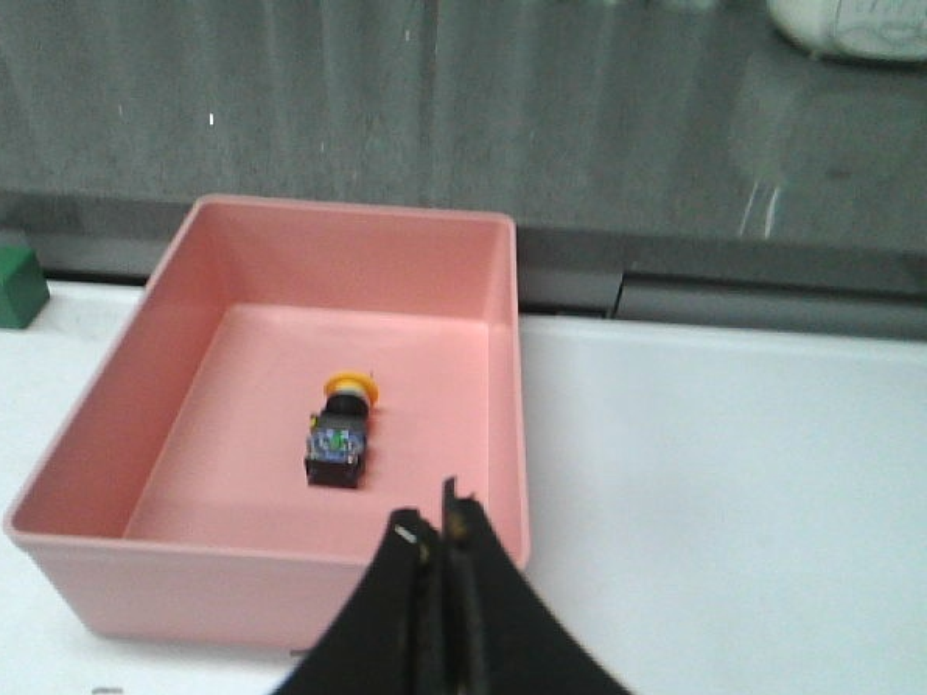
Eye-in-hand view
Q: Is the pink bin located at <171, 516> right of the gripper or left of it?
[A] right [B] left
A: B
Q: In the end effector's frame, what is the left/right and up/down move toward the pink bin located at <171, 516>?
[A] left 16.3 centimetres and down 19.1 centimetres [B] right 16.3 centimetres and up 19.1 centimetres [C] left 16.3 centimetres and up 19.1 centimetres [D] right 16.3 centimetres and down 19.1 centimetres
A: A
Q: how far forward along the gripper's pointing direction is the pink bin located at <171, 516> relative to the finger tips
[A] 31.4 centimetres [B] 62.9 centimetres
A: A
